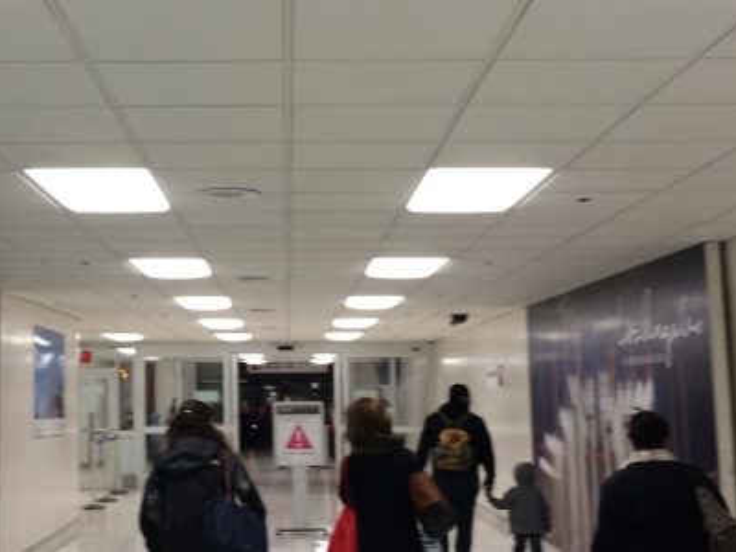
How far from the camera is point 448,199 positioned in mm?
5564

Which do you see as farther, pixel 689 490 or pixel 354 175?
pixel 354 175

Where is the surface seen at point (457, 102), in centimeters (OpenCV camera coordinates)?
(31, -61, 373)

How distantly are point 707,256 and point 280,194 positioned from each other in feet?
10.9

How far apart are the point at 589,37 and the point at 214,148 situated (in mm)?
1730

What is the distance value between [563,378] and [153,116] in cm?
758

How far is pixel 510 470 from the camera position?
516 inches

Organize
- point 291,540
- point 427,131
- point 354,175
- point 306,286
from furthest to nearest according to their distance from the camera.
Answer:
point 291,540, point 306,286, point 354,175, point 427,131

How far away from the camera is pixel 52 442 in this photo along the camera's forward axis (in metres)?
11.7

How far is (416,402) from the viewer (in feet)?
66.1

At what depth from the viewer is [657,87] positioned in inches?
143

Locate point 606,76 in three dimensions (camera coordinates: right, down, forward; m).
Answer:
(0.77, -0.65, 3.49)

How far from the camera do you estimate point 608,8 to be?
2910 millimetres

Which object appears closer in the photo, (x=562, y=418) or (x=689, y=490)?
(x=689, y=490)

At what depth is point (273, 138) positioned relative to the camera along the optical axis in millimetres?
4147

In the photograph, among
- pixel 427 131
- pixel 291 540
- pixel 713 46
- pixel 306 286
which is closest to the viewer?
pixel 713 46

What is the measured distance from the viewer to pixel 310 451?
41.2ft

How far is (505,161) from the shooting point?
4.67 meters

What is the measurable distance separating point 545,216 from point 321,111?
8.72 feet

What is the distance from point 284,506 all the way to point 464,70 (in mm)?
12053

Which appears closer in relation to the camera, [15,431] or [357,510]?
[357,510]

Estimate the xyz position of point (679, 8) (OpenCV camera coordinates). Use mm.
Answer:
(844, -728, 2930)

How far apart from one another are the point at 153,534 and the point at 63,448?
332 inches
